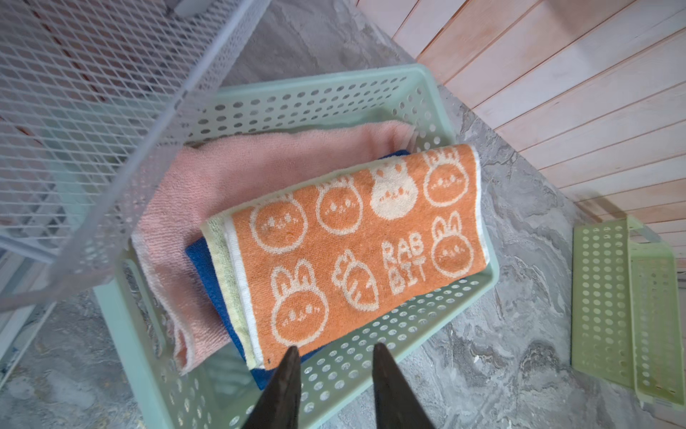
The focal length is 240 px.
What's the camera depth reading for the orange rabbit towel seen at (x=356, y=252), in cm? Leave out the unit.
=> 23.2
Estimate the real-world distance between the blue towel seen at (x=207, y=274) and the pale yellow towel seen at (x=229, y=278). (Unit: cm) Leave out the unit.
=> 2.4
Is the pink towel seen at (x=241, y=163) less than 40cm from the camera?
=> Yes
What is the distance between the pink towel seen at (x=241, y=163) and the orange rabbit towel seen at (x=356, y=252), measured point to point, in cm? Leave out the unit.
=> 14.0
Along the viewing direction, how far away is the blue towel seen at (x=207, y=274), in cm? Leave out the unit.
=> 20.0
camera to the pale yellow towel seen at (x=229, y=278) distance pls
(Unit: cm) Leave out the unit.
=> 19.0
